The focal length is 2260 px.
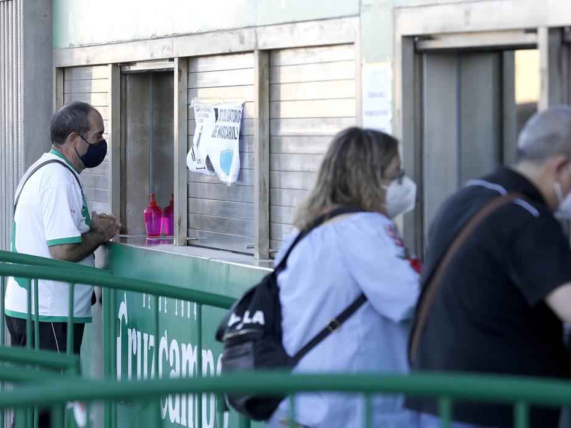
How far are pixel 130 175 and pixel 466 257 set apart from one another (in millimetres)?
8581

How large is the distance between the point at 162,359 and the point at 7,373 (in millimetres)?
6180

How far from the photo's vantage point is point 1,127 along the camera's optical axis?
52.7 feet

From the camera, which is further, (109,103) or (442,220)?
(109,103)

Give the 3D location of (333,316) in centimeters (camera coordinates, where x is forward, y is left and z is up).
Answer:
(718, -15, -33)

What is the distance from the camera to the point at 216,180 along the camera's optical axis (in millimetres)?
12505

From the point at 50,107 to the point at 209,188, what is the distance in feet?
10.8

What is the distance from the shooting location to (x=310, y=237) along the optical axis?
7267 mm

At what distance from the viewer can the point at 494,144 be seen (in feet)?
31.1

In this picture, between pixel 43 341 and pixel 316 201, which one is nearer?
pixel 316 201

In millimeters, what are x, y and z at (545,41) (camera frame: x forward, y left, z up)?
(8243, -949, 630)

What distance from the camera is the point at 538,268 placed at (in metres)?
6.06

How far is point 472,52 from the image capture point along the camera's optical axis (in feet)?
31.2

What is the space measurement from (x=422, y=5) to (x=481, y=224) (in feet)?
10.2

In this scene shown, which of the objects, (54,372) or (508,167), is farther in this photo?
(54,372)

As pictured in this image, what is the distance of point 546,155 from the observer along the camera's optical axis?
21.2ft

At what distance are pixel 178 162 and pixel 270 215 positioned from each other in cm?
167

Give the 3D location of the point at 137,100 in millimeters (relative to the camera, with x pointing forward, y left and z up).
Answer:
(14602, 961, 737)

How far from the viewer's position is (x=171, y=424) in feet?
41.5

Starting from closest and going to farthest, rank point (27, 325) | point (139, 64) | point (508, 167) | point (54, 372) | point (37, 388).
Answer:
point (37, 388) → point (508, 167) → point (54, 372) → point (27, 325) → point (139, 64)

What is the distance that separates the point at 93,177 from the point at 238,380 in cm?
1086

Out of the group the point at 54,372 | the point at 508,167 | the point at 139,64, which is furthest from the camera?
the point at 139,64

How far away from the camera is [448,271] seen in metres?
6.45
